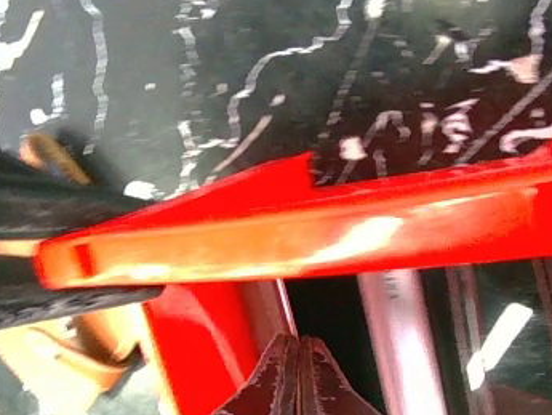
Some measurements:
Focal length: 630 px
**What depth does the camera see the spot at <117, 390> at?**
27.3 cm.

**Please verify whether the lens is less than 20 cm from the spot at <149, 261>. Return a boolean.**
True

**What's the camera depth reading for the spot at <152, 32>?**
20.2 cm.

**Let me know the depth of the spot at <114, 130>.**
22.5 cm.

